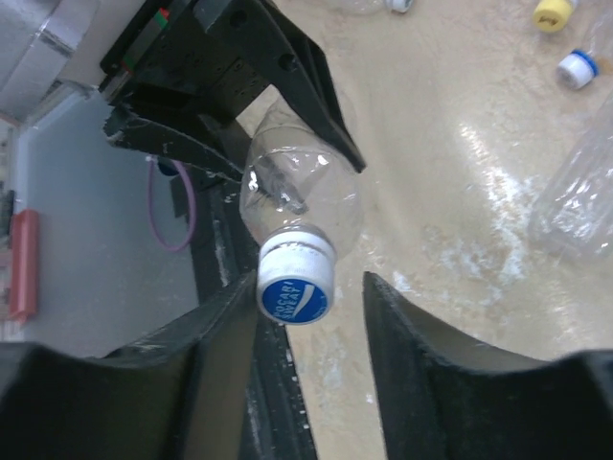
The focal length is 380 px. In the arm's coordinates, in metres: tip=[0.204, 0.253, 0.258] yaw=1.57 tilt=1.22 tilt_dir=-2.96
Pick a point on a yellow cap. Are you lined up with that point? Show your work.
Yellow cap: pixel (543, 19)
Going straight down, the gripper lands at: (310, 281)
Error right in the image ≈ 0.137 m
Error up in the image ≈ 0.265 m
Image right, in the arm's axes = (cos(yaw), sin(yaw)) = (cos(1.57), sin(1.57)) = (0.001, 1.000)
Image up, in the arm's axes = (-sin(yaw), cos(yaw)) = (-1.000, 0.001)
Move = error right · image right + error up · image up = 0.137 · (0.001, 1.000) + 0.265 · (-1.000, 0.001) = (-0.265, 0.137) m
Target = tip + move = (0.204, 0.253) + (-0.265, 0.137) = (-0.061, 0.390) m
Distance to move = √((-0.265)² + 0.137²) = 0.298 m
Lined up (within 0.02 m)? 0.298 ≥ 0.02, so no
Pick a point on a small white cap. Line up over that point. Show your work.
Small white cap: pixel (576, 72)
Going straight down, the gripper lands at: (310, 281)
Error right in the image ≈ 0.153 m
Error up in the image ≈ 0.206 m
Image right, in the arm's axes = (cos(yaw), sin(yaw)) = (cos(1.57), sin(1.57)) = (0.001, 1.000)
Image up, in the arm's axes = (-sin(yaw), cos(yaw)) = (-1.000, 0.001)
Move = error right · image right + error up · image up = 0.153 · (0.001, 1.000) + 0.206 · (-1.000, 0.001) = (-0.206, 0.153) m
Target = tip + move = (0.204, 0.253) + (-0.206, 0.153) = (-0.002, 0.406) m
Distance to move = √((-0.206)² + 0.153²) = 0.257 m
Lined up before the move (within 0.02 m)? 0.257 ≥ 0.02, so no
